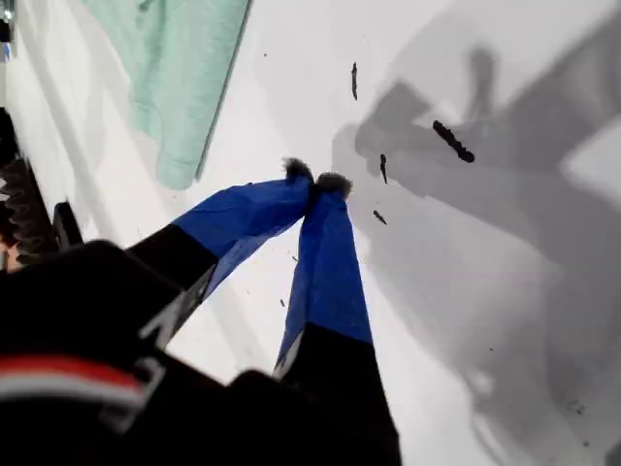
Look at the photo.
The camera is separated from the point at x=619, y=120 by 11.5 centimetres.
